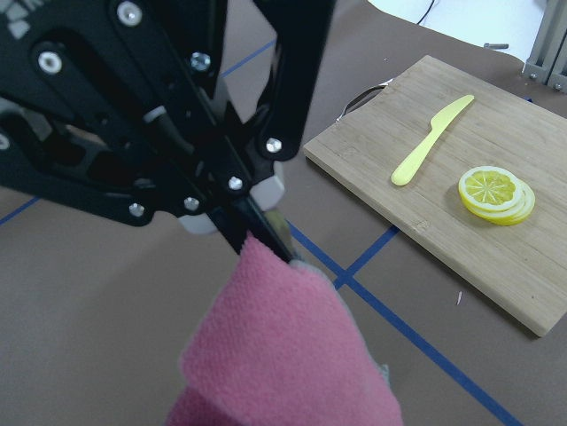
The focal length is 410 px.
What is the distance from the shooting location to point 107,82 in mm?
114

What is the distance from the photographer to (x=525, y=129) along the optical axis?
0.481 m

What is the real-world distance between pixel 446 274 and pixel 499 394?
0.115 meters

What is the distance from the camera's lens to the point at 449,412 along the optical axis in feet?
1.116

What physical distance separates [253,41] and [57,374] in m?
0.582

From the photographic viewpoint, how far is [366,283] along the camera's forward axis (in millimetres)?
420

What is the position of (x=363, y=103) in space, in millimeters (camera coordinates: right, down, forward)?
(111, -152, 575)

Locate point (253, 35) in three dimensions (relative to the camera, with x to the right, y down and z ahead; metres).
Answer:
(-0.055, -0.312, 0.728)

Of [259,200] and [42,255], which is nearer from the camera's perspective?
[259,200]

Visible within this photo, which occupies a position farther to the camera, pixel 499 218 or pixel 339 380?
pixel 499 218

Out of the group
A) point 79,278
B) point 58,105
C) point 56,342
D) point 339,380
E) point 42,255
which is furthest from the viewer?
point 42,255

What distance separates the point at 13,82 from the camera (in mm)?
110

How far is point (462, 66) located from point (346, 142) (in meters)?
0.219

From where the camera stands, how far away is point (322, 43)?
11.6 centimetres

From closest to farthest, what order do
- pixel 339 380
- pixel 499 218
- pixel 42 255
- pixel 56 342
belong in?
pixel 339 380
pixel 499 218
pixel 56 342
pixel 42 255

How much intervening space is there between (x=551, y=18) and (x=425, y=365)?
1.377ft

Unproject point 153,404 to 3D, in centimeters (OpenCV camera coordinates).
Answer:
(-12.4, 18.3, 38.9)

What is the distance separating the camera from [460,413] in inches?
13.33

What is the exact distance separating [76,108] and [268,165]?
0.203 feet

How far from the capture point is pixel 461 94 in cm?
53.2

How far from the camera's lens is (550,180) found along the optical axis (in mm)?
434

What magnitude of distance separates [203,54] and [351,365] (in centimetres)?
11.5
